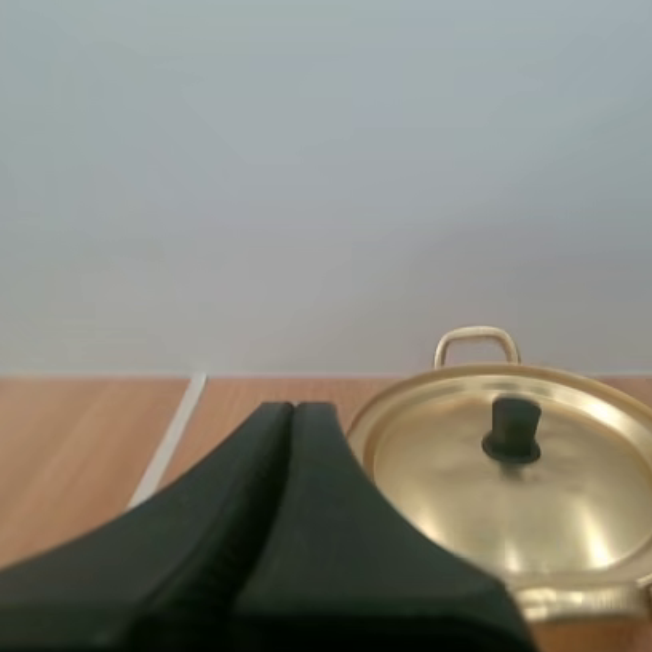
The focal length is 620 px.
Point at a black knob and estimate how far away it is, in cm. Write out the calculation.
Pixel: (512, 429)
Edges: (507, 463), (520, 399)
Span in the image = sqrt((520 - 507)^2 + (463 - 399)^2) = 65 px
Actual span: about 3.1 cm
Distance = focal length * actual span / span in the image = 620 * 3.1 / 65 = 29.6 cm
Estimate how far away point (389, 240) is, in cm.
47.7
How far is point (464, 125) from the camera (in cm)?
44.4
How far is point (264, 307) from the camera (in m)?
0.50
